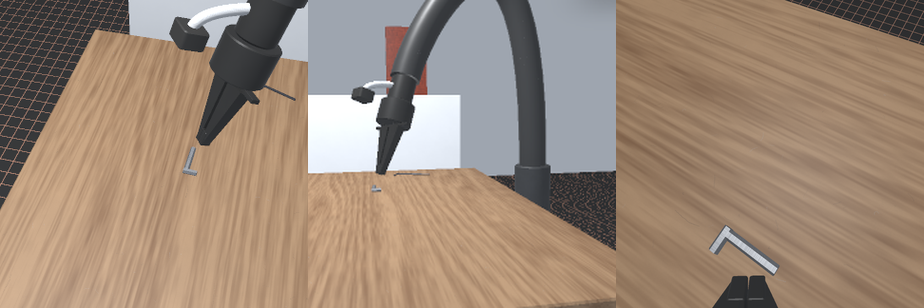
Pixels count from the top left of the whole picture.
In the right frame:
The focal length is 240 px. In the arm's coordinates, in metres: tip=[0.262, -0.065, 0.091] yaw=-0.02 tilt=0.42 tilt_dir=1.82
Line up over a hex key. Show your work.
Hex key: at (744, 248)
Where the gripper would land: (757, 280)
Gap right in the picture: about -0.007 m
Gap up in the picture: about 0.020 m
Picture right, in the arm's axes = (cos(yaw), sin(yaw)) = (cos(-0.02), sin(-0.02)) = (1.000, -0.020)
Picture up, in the arm's axes = (-sin(yaw), cos(yaw)) = (0.020, 1.000)
Move = gap right * picture right + gap up * picture up = -0.007 * (1.000, -0.020) + 0.020 * (0.020, 1.000) = (-0.007, 0.020) m
New position = tip + move = (0.262, -0.065) + (-0.007, 0.020) = (0.255, -0.045) m
Distance to move = sqrt((-0.007)^2 + 0.020^2) = 0.021 m
Lined up before moving (within 0.02 m)? 0.021 >= 0.02, so no
